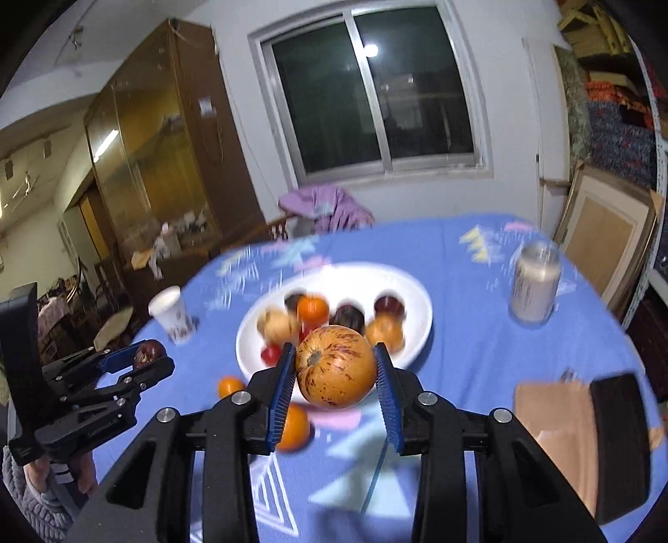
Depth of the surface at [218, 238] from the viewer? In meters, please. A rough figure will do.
About 1.21 m from the camera.
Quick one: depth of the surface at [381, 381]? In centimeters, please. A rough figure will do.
Around 10 cm.
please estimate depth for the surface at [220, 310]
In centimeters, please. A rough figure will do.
Roughly 48 cm from the viewpoint.
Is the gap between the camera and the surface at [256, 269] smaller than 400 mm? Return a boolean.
False
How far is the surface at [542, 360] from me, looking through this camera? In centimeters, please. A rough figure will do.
That's 21 cm.
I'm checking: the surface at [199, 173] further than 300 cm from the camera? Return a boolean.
False
